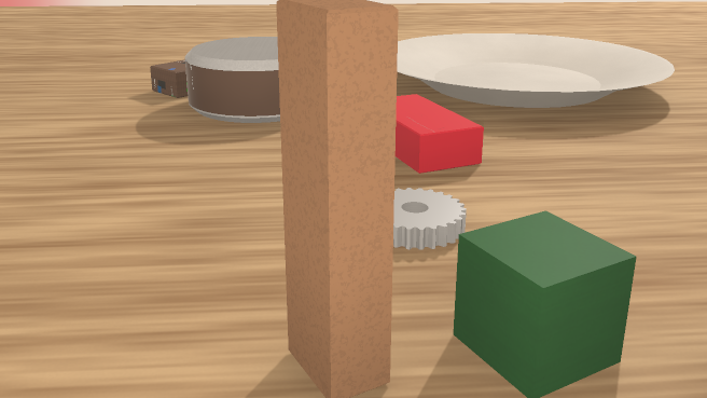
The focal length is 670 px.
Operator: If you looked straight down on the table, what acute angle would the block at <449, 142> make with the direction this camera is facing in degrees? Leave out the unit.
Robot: 23
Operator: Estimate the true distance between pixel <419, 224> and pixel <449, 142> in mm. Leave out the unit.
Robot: 76
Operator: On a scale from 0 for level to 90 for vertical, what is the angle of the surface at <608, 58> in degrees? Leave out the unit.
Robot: 22
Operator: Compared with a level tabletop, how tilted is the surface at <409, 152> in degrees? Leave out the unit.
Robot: 90
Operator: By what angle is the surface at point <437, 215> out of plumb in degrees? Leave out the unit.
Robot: 90
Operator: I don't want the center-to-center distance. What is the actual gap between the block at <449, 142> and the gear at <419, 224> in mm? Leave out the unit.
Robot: 35
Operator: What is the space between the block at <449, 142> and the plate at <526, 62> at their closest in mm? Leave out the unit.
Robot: 26
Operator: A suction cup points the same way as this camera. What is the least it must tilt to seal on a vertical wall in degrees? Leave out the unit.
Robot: 23
